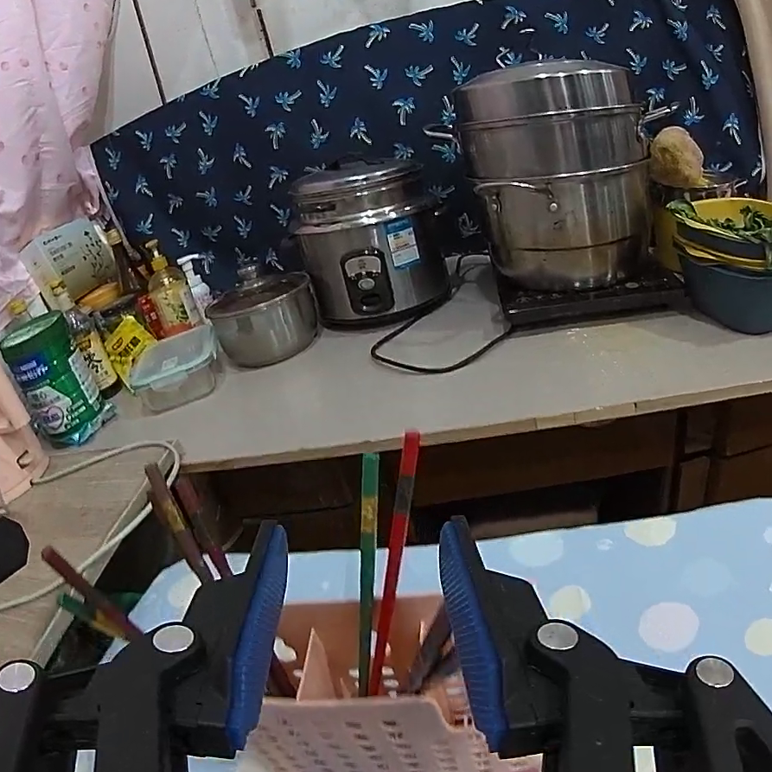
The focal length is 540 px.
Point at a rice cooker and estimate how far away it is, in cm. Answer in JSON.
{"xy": [366, 215], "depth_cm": 79.4}
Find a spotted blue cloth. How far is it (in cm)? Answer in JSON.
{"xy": [745, 582], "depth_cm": 33.2}
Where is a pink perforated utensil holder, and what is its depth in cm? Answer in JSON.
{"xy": [332, 743], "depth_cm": 24.3}
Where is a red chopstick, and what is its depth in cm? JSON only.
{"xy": [409, 437], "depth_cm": 25.0}
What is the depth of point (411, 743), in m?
0.233
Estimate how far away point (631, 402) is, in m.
0.540
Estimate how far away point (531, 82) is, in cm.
56.8
